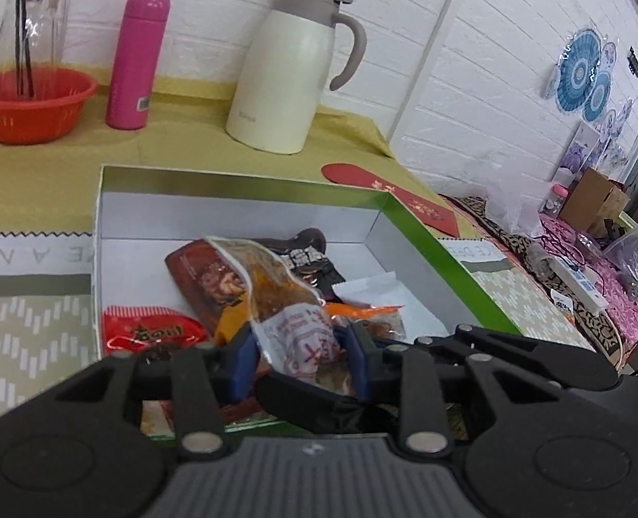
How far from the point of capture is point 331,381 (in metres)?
0.138

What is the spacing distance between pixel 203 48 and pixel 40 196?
0.368 metres

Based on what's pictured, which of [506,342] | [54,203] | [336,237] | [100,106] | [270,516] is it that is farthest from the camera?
[100,106]

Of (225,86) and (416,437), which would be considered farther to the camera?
(225,86)

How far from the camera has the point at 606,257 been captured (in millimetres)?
1130

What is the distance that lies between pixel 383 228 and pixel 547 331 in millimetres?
257

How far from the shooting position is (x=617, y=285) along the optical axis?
3.277ft

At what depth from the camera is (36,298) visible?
21.3cm

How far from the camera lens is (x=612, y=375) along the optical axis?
13.2cm

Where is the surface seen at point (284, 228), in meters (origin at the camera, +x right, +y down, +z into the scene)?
(-0.033, -0.028, 0.358)

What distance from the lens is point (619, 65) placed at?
1027mm

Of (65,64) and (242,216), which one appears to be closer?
(242,216)

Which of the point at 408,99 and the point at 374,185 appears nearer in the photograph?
the point at 374,185

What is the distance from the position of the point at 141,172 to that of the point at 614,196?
165.4 cm

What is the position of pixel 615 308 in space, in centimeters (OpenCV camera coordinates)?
(83.1, 15.3, 83.5)

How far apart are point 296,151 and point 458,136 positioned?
1.691ft

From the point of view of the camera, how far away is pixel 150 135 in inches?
18.75

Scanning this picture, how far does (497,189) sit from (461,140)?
0.162m

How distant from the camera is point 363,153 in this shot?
28.03 inches

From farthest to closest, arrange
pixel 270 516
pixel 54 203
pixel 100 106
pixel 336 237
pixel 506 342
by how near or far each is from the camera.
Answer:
pixel 100 106 > pixel 336 237 > pixel 54 203 > pixel 506 342 > pixel 270 516

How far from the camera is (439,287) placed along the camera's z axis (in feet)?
1.100

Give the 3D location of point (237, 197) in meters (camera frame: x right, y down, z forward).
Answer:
(-0.068, -0.051, 0.315)

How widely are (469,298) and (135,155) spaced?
1.318 feet
